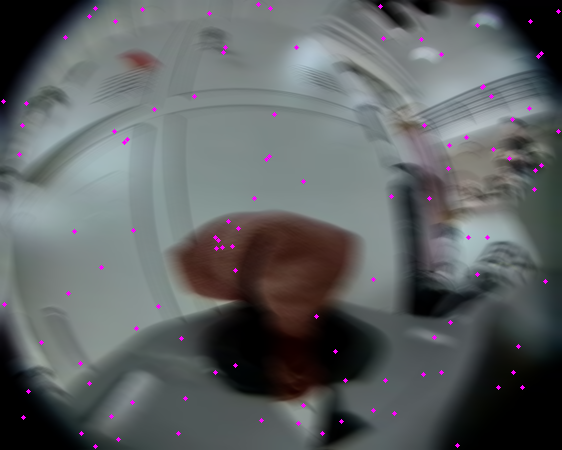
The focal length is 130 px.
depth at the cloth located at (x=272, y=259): 0.060 meters
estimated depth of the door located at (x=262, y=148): 0.107 meters
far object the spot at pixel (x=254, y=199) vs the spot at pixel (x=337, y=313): The spot at pixel (x=254, y=199)
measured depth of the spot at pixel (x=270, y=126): 0.110 meters
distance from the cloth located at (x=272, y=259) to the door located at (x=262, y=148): 0.098 meters
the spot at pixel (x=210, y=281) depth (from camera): 0.064 meters
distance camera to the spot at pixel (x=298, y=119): 0.122 meters
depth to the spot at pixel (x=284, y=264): 0.060 meters
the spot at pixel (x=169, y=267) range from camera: 0.077 meters
